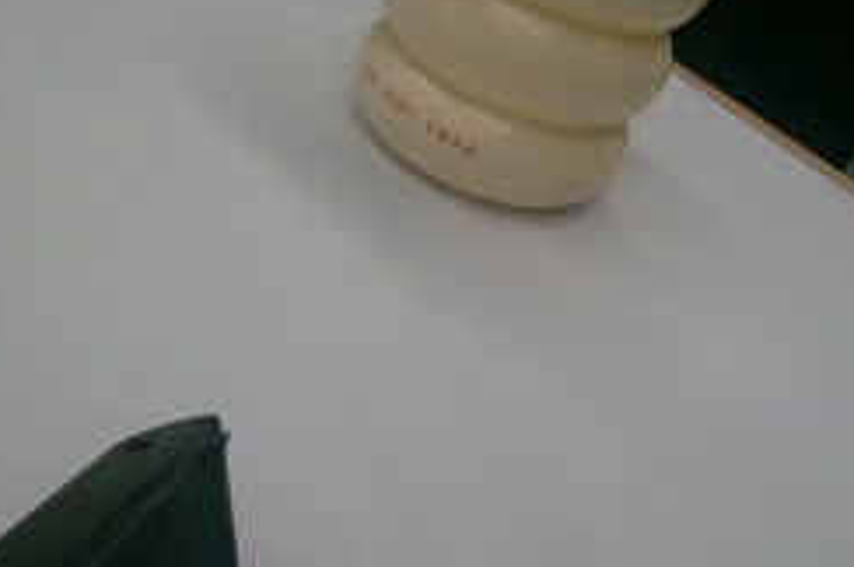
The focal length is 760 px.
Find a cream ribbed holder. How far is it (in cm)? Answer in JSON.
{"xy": [516, 64], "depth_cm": 22.5}
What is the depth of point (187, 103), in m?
0.242
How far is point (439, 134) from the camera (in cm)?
24.2
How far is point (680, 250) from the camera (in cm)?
29.5
